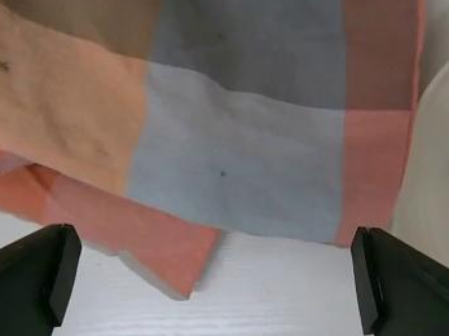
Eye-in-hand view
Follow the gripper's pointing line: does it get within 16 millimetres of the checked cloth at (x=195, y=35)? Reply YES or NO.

NO

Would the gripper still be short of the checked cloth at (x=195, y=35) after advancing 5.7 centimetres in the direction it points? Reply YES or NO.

YES

